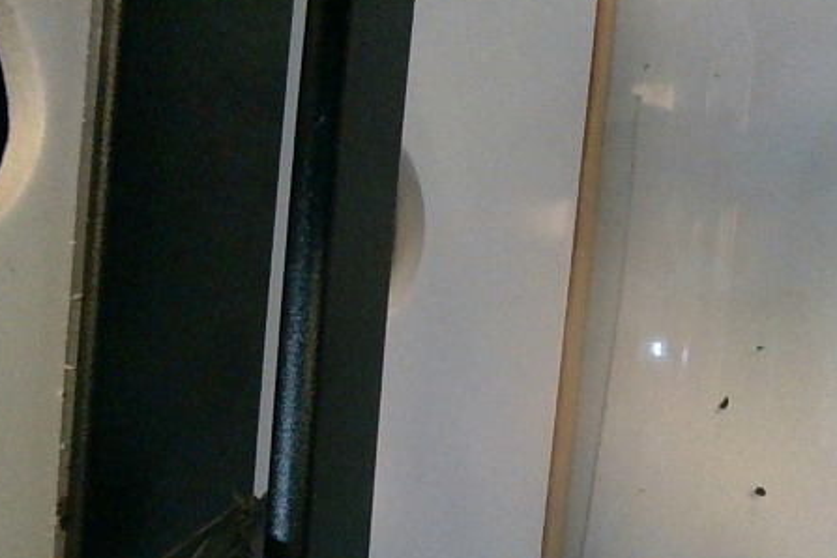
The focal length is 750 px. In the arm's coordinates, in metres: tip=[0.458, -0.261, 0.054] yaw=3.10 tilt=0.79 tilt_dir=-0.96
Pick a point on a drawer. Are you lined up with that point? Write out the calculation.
Drawer: pixel (14, 437)
Where the gripper would land, going straight down: (779, 478)
Gap right in the image ≈ -0.052 m
Gap up in the image ≈ 0.011 m
Image right, in the arm's axes = (cos(yaw), sin(yaw)) = (cos(3.10), sin(3.10)) = (-0.999, 0.042)
Image up, in the arm's axes = (-sin(yaw), cos(yaw)) = (-0.042, -0.999)
Move = gap right × image right + gap up × image up = -0.052 × (-0.999, 0.042) + 0.011 × (-0.042, -0.999) = (0.051, -0.013) m
New position = tip + move = (0.458, -0.261) + (0.051, -0.013) = (0.509, -0.274) m
Length of the move = √(0.051² + (-0.013)²) = 0.053 m
Lined up (within 0.02 m)? 0.053 ≥ 0.02, so no
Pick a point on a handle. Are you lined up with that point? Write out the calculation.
Handle: pixel (352, 285)
Where the gripper would land, going straight down: (779, 478)
Gap right in the image ≈ -0.019 m
Gap up in the image ≈ 0.030 m
Image right, in the arm's axes = (cos(yaw), sin(yaw)) = (cos(3.10), sin(3.10)) = (-0.999, 0.042)
Image up, in the arm's axes = (-sin(yaw), cos(yaw)) = (-0.042, -0.999)
Move = gap right × image right + gap up × image up = -0.019 × (-0.999, 0.042) + 0.030 × (-0.042, -0.999) = (0.018, -0.031) m
New position = tip + move = (0.458, -0.261) + (0.018, -0.031) = (0.476, -0.292) m
Length of the move = √(0.018² + (-0.031)²) = 0.036 m
Lined up (within 0.02 m)? 0.036 ≥ 0.02, so no
